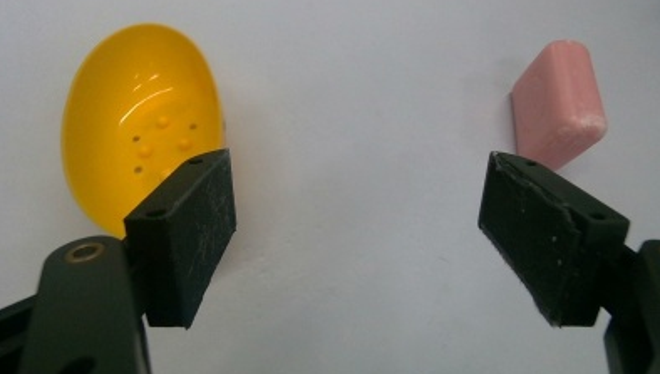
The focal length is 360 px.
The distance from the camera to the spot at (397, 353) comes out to 7.6 inches.
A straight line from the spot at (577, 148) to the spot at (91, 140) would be 10.9 inches long.
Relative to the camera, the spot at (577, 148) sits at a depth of 8.6 inches.
